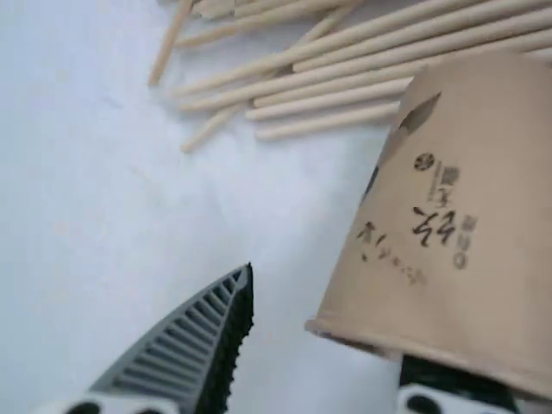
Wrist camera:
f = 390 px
Q1. So how far away from us is pixel (216, 197) in this picture? Round it.
A1. 20 centimeters

Q2. Let me know the depth of pixel (354, 133). Round it.
A2. 17 centimeters

Q3. Which one is more in the foreground, pixel (131, 377) or pixel (461, 22)?
A3. pixel (131, 377)

